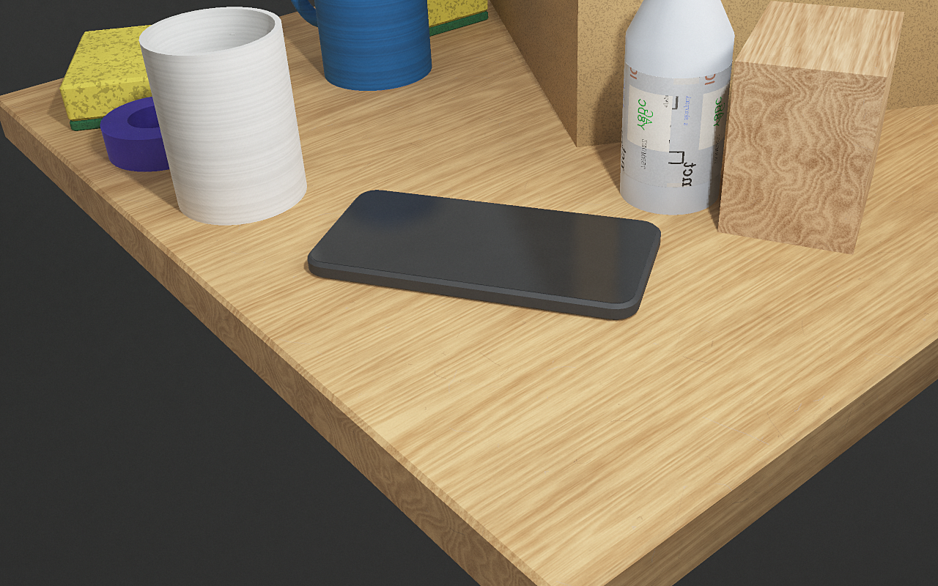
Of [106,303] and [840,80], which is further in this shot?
[106,303]

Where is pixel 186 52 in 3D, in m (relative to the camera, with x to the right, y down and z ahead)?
(-0.141, -0.120, 0.507)

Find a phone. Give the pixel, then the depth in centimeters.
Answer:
[492,253], 44.9 centimeters

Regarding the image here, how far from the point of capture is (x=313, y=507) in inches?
60.10

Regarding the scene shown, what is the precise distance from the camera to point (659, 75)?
1.473 feet

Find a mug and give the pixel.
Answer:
(226,113)

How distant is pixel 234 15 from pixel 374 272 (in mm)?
161

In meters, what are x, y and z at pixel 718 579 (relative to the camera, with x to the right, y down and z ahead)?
(0.339, 0.389, 1.376)

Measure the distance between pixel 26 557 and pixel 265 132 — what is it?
4.009 ft

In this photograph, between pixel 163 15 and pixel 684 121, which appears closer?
pixel 684 121

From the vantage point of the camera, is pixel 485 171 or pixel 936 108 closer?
pixel 485 171

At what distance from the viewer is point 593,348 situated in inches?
15.81

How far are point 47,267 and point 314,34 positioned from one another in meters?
1.627

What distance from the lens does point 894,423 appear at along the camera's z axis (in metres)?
1.616

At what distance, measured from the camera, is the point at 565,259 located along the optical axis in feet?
1.449

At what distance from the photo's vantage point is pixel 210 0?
362.0 centimetres

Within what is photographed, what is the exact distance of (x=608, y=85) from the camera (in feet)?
1.751

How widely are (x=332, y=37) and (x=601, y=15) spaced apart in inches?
7.34

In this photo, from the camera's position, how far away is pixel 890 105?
56.9cm
